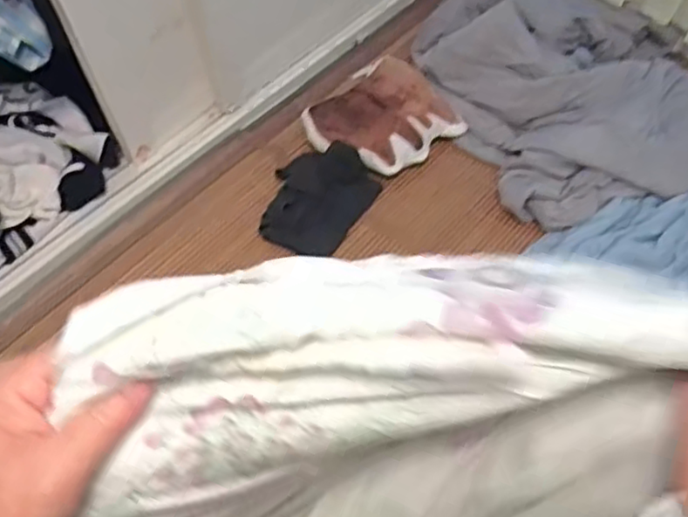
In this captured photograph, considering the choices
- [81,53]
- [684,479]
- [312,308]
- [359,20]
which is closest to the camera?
[312,308]

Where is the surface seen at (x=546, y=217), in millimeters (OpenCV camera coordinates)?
(343, -70, 1130)

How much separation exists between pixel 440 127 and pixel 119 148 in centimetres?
57.3

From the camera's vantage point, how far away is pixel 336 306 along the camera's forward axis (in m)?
0.295

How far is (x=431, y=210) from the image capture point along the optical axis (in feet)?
3.858

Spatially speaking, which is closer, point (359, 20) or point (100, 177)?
point (100, 177)

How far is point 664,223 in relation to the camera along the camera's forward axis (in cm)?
109.7

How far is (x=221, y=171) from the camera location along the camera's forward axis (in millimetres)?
1218

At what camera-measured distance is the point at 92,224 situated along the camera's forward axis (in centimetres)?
114.1

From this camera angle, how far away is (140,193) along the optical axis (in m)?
1.174

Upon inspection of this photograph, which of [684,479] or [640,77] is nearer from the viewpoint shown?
[684,479]

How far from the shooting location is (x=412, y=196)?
1190mm

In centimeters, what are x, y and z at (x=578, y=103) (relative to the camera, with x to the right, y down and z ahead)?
(42.7, -28.2, 121.2)

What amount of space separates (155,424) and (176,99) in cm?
96.0

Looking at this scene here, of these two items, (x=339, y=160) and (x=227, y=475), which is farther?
(x=339, y=160)

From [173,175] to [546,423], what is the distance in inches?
36.47

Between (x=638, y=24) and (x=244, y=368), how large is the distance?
1.361m

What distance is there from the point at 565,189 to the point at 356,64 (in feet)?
1.708

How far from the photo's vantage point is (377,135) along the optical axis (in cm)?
120.3

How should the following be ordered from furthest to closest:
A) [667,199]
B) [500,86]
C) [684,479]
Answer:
[500,86], [667,199], [684,479]

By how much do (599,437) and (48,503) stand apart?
0.317 m

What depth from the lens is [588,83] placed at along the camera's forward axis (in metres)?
1.213

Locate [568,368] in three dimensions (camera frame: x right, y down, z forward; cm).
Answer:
(11.2, 5.5, 33.1)
